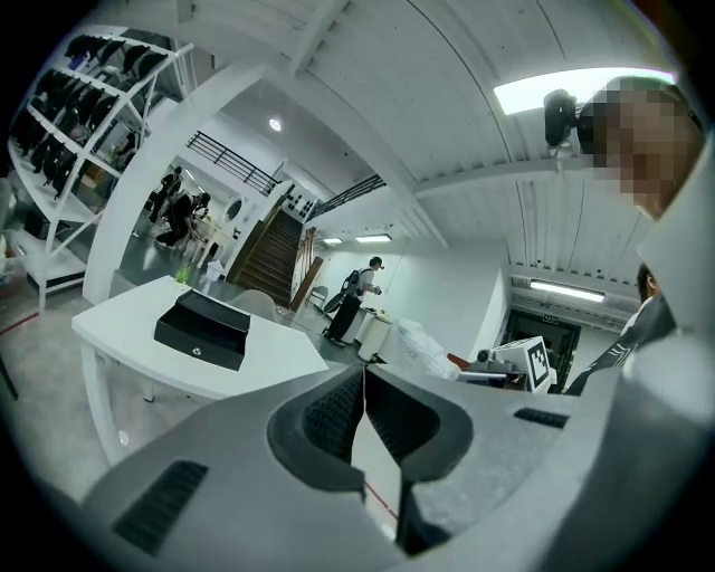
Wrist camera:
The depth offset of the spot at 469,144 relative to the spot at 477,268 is -1.1 metres.
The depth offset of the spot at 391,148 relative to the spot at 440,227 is -0.8 metres.
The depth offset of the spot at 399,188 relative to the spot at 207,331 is 1.6 metres.
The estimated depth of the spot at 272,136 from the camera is 4.9 metres.
